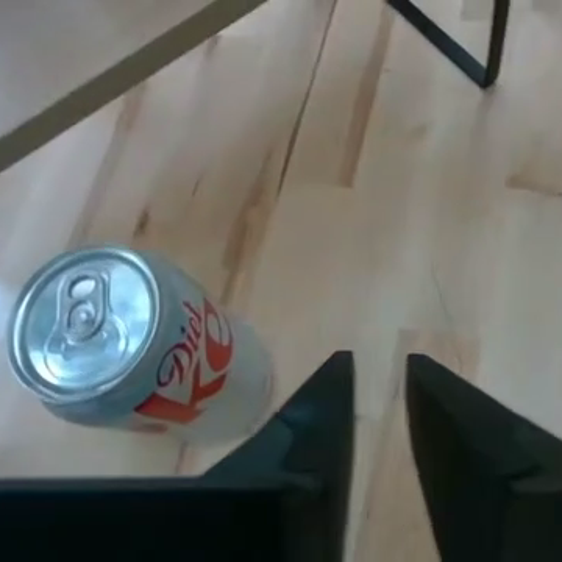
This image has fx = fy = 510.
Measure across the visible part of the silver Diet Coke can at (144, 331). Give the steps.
Actual size ≈ 5.8 cm
Edges: (128, 428), (157, 257)
Size in pixels = sqrt((157 - 128)^2 + (428 - 257)^2) = 173 px
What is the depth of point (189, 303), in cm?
17.4
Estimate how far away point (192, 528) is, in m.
0.04
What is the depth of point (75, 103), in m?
0.17
